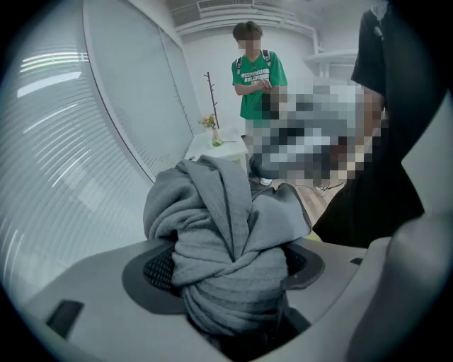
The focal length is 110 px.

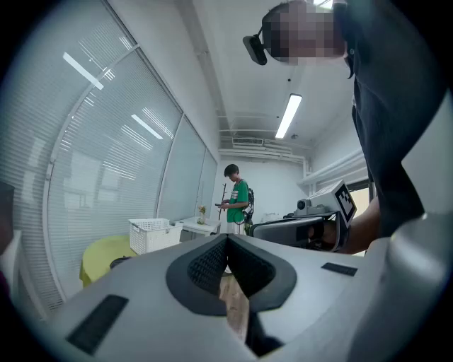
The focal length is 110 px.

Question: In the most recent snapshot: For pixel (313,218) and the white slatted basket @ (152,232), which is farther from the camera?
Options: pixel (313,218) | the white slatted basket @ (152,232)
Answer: the white slatted basket @ (152,232)

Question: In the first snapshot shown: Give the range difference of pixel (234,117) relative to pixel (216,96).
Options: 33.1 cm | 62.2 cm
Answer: 33.1 cm

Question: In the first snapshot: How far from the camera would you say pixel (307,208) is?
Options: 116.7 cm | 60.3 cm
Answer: 116.7 cm

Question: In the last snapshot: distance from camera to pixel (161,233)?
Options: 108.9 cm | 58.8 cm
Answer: 58.8 cm

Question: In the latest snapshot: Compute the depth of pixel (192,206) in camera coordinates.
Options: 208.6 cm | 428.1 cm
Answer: 208.6 cm

